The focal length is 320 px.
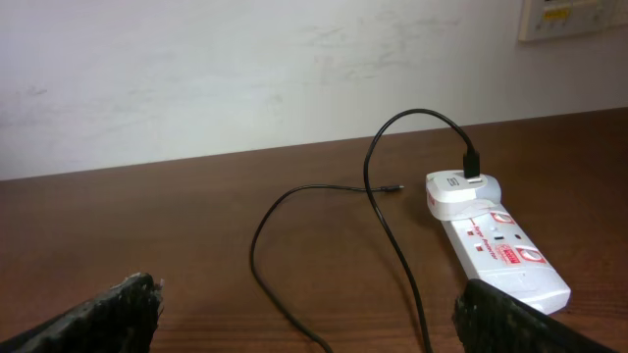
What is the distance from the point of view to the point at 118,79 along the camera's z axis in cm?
58.8

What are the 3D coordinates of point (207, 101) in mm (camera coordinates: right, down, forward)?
(-196, -140, 601)

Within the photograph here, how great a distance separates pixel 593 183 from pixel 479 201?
193mm

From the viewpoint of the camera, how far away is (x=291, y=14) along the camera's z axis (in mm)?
526

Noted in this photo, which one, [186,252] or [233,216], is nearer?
[186,252]

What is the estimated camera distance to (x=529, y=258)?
277 millimetres

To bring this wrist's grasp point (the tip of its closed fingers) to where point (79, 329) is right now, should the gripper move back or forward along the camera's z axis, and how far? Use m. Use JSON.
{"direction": "back", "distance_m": 0.030}

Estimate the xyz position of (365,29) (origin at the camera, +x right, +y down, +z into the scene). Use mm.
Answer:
(91, -245, 533)

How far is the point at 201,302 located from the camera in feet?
1.052

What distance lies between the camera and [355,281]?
31.5cm

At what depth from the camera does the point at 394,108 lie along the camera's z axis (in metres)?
0.593

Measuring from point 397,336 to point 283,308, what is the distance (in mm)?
105

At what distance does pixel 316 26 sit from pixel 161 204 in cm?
38.7

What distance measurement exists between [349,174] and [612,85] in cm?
49.9

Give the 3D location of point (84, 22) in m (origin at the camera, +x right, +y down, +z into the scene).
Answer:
(-0.389, -0.264, 0.542)

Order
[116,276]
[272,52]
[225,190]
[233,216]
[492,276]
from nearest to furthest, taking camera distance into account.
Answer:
[492,276], [116,276], [233,216], [225,190], [272,52]

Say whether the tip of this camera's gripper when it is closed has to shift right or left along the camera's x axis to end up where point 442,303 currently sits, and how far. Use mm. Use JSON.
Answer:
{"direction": "right", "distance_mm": 116}

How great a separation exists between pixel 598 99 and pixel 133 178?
0.872 metres

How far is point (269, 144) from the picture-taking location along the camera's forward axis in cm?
63.8

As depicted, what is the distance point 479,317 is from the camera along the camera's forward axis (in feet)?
0.280

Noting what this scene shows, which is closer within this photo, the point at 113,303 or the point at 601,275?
the point at 113,303

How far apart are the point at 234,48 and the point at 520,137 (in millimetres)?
512

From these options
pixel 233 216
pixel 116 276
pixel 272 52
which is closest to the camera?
pixel 116 276

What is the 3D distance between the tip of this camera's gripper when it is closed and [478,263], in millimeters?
243

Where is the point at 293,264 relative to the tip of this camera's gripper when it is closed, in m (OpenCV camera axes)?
(-0.019, 0.062, 0.255)

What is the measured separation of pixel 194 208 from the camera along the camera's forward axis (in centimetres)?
48.2

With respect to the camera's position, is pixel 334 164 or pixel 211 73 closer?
pixel 334 164
